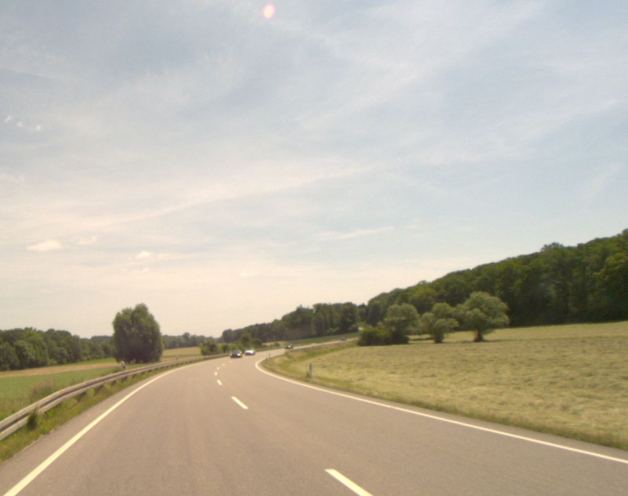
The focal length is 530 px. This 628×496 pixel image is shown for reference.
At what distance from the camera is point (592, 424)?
17.9 meters

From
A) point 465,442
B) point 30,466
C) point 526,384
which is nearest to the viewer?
point 30,466

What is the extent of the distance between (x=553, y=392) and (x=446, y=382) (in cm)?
846

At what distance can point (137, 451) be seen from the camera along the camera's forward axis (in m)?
8.33

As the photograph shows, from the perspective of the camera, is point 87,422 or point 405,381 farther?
point 405,381

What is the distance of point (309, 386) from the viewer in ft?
82.8

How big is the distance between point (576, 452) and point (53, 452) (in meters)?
8.46

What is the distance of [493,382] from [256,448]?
27.4 meters

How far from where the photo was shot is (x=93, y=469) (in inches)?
264

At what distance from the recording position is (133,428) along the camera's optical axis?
10756 mm

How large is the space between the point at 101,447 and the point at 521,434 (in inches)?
312

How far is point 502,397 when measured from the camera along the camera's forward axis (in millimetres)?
26745

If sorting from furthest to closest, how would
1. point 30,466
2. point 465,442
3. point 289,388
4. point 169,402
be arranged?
point 289,388 → point 169,402 → point 465,442 → point 30,466

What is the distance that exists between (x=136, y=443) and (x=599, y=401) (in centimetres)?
1988

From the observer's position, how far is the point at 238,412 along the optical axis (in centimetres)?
1428

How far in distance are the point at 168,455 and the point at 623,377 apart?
31.2 meters

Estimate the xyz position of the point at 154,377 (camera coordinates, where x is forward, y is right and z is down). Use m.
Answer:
(32.77, -10.34, 8.10)

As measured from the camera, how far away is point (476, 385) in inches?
1283

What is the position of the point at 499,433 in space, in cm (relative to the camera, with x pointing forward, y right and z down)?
(1113, 340, 359)

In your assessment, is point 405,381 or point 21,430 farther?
point 405,381

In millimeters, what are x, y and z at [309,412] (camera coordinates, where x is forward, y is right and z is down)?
(14471, -169, 4383)

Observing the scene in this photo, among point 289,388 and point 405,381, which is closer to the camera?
point 289,388

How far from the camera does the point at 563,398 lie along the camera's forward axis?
24.4m
